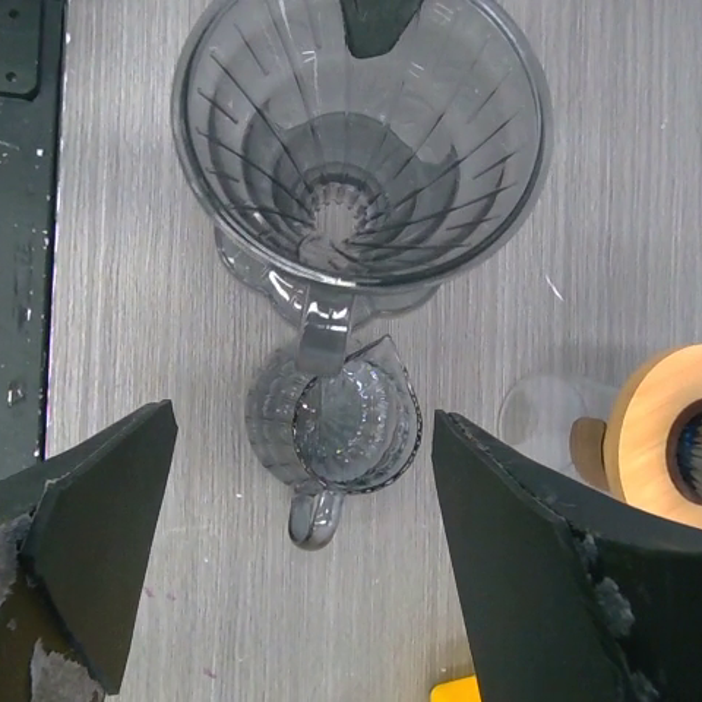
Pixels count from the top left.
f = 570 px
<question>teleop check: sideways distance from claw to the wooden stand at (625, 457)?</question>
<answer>16.9 cm right</answer>
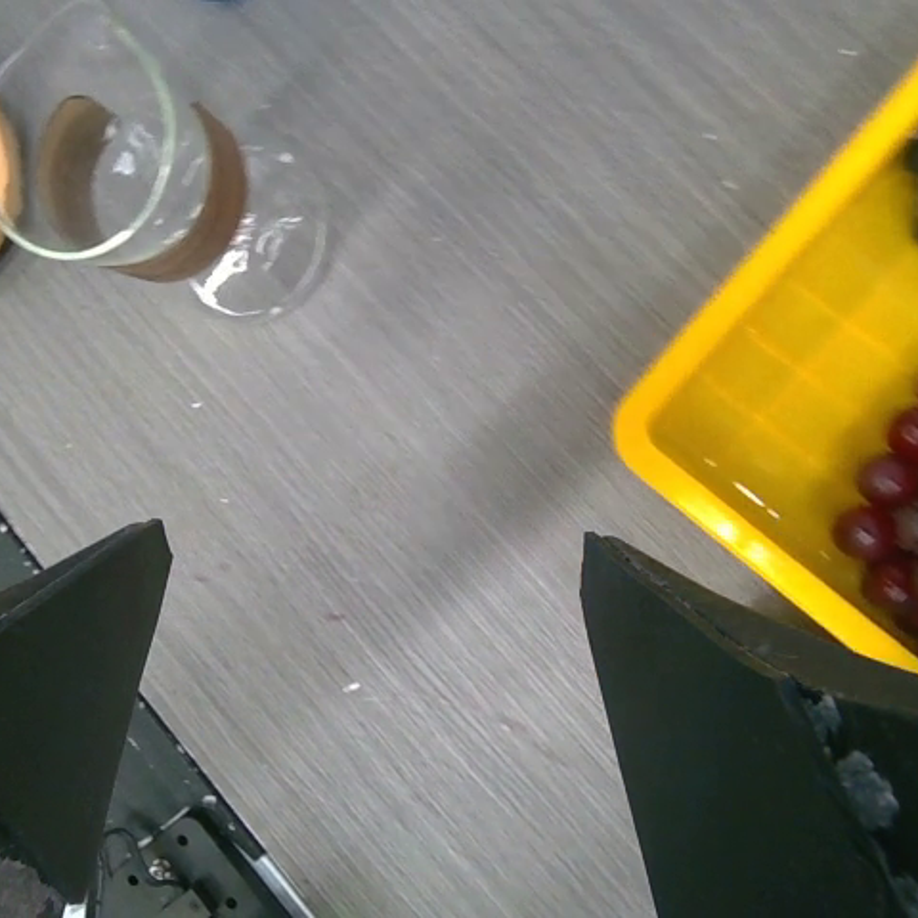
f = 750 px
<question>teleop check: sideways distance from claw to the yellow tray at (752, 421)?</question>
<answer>15.6 cm right</answer>
